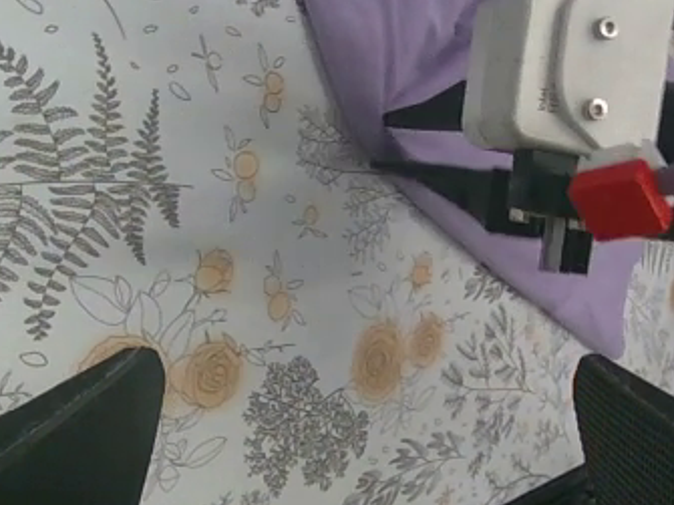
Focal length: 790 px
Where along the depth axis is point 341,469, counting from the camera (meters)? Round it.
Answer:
0.37 m
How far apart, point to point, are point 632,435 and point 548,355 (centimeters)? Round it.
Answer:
44 cm
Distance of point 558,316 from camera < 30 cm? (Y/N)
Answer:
N
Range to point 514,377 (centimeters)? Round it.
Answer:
50 cm
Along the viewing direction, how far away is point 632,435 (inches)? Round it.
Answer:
4 in
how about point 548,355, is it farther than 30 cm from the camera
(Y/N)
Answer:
Y
